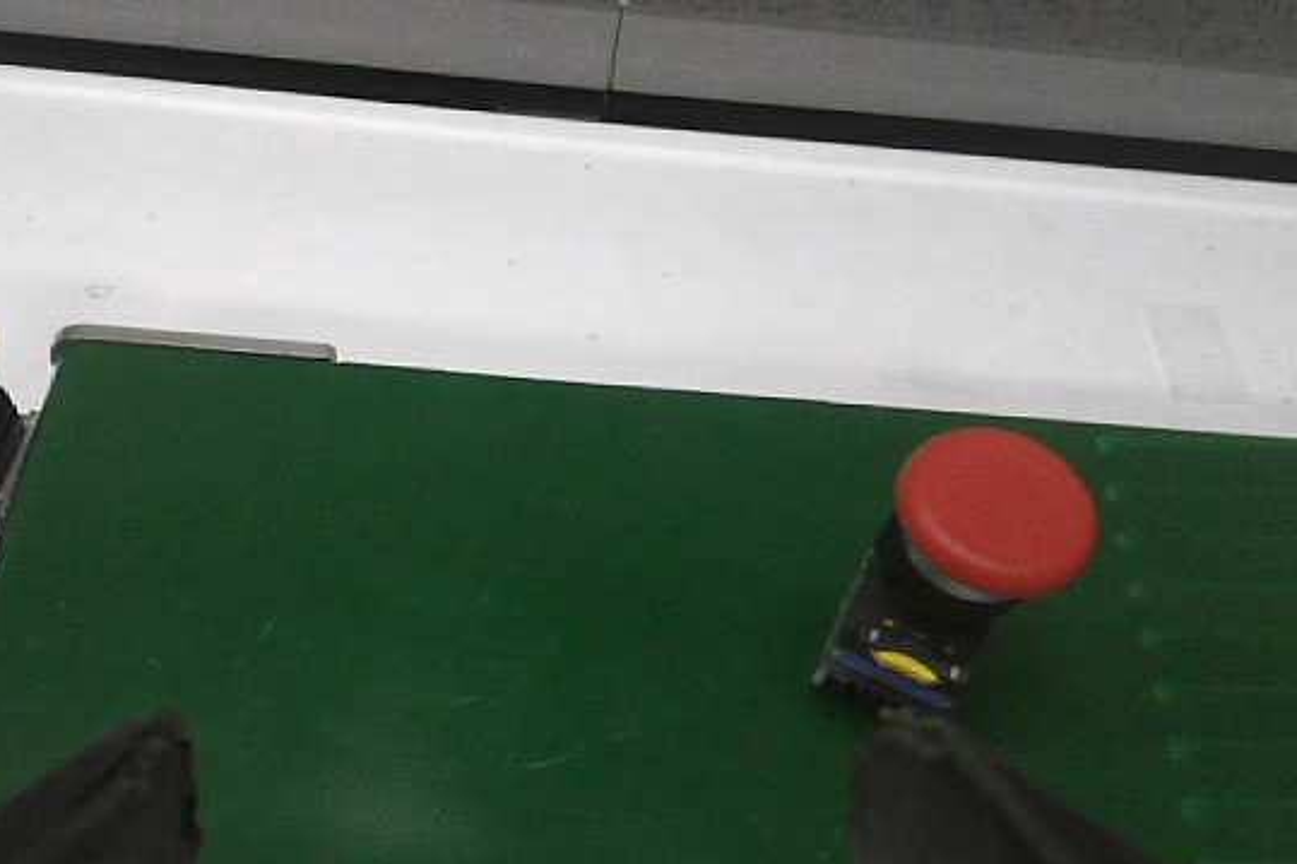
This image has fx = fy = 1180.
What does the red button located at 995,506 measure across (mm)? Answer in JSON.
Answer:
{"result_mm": 39}
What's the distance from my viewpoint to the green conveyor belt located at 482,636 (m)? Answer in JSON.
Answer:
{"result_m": 0.291}
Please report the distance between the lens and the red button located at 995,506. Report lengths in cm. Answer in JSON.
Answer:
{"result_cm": 24.3}
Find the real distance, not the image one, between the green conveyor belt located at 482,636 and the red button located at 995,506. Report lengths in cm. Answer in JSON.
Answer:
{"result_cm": 12.1}
